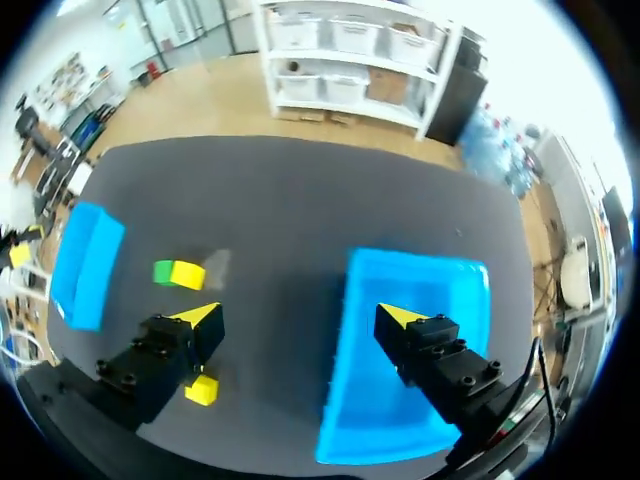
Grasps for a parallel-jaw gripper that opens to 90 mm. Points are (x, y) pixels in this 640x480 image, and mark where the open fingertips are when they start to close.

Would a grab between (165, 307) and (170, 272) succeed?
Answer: No

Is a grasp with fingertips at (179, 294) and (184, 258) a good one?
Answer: Yes

